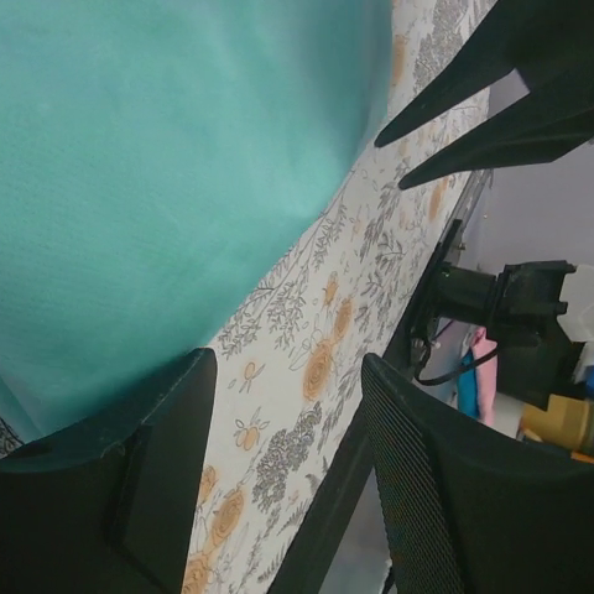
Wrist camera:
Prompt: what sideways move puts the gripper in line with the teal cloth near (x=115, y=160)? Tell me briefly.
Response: Should be 4.2 centimeters to the left.

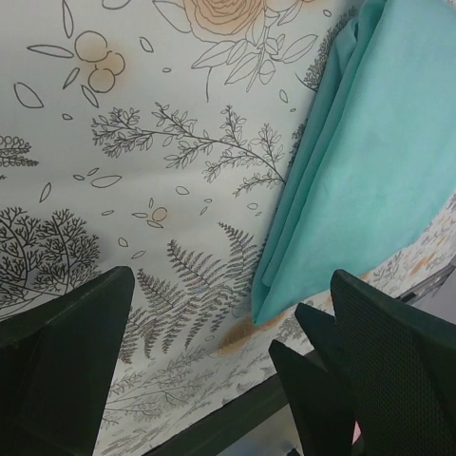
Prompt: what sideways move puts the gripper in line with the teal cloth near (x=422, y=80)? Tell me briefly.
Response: Should be 10.4 centimeters to the right.

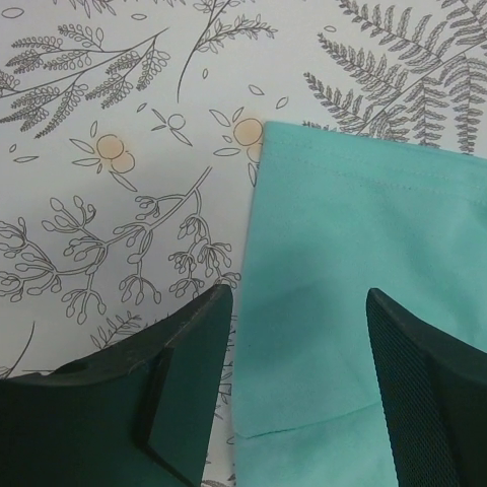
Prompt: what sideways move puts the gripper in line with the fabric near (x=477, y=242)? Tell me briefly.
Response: Should be 8.7 centimeters to the right.

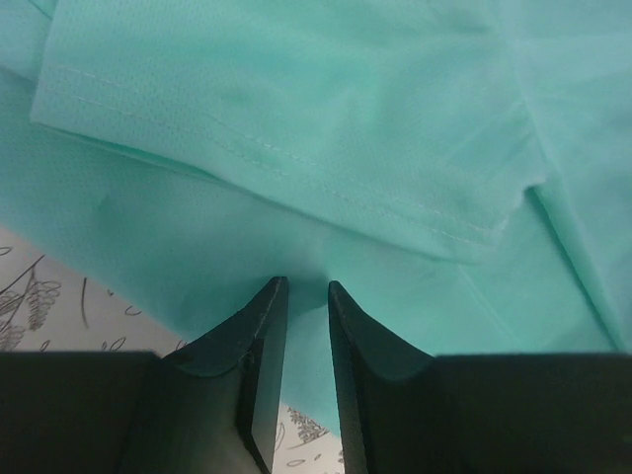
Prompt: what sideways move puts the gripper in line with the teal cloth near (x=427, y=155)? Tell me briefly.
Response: Should be 5.2 centimeters to the right.

